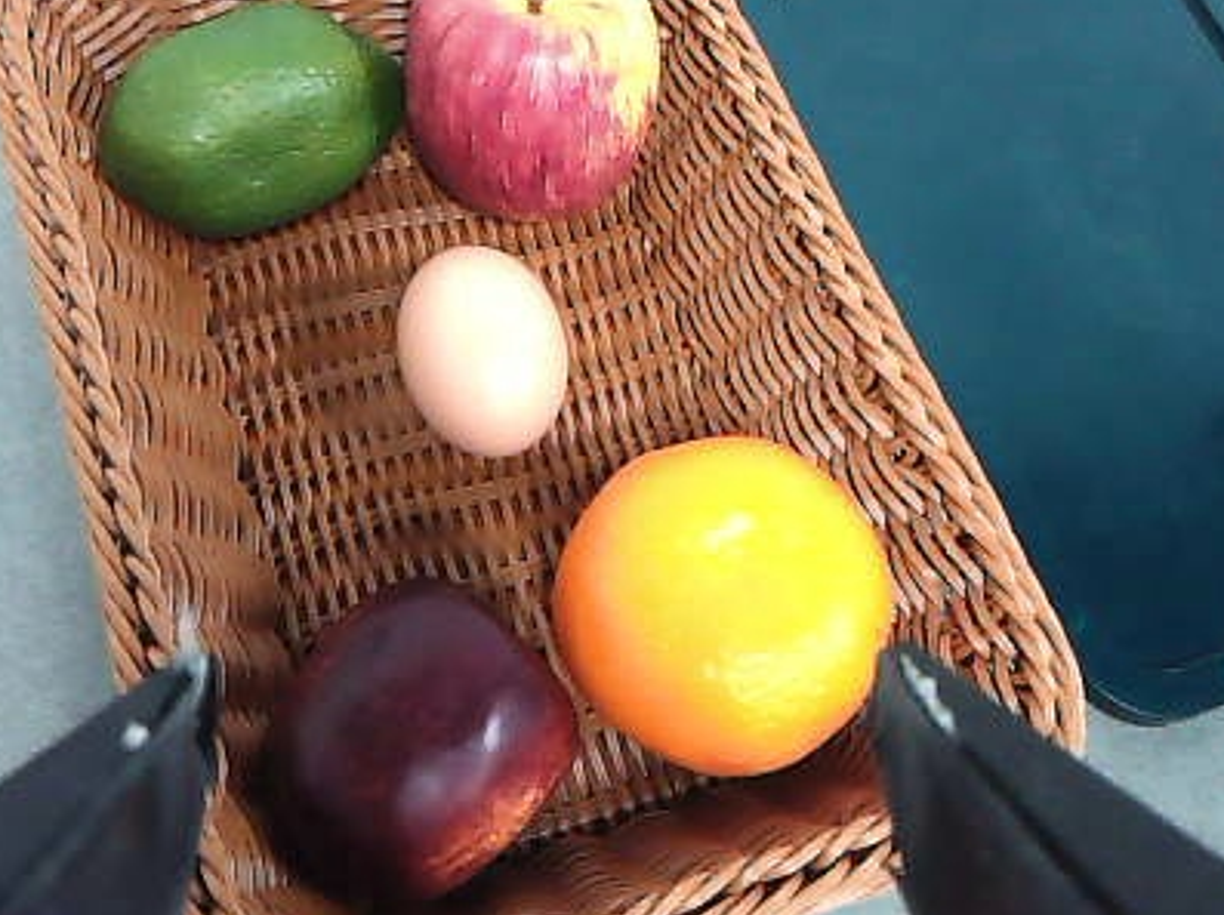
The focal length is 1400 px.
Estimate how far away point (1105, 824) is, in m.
0.093
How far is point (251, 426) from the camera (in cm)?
38.2
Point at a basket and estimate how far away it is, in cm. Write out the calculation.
Location: (121, 392)
Edges: (89, 534), (909, 343)
Apparent size = sqrt((909 - 89)**2 + (534 - 343)**2) = 842 px
Actual size ~ 19.6 cm
Distance from the camera = focal length * actual size / apparent size = 1400 * 19.6 / 842 = 32.6 cm
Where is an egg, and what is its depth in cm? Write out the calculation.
Location: (479, 346)
Edges: (482, 248), (482, 457)
Apparent size = 457 - 248 = 209 px
Actual size ~ 5.5 cm
Distance from the camera = focal length * actual size / apparent size = 1400 * 5.5 / 209 = 36.8 cm
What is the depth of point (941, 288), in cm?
42.3
